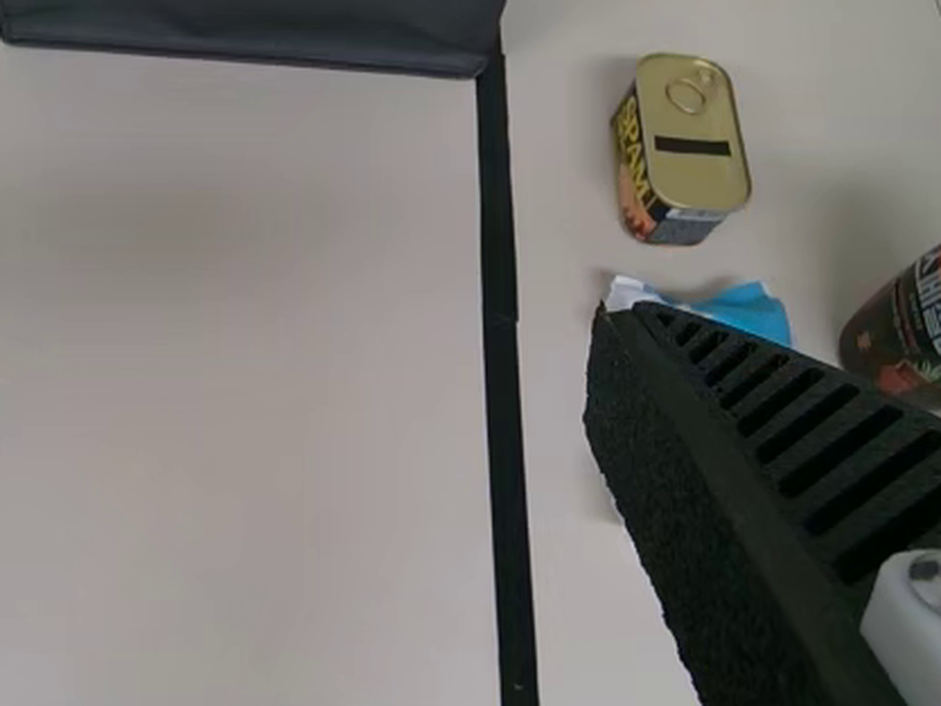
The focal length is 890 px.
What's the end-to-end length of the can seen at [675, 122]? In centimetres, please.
10.9

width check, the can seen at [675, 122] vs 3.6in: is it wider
No.

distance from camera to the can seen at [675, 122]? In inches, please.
19.0

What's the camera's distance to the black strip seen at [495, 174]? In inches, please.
20.1

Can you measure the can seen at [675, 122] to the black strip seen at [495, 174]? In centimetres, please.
10.2

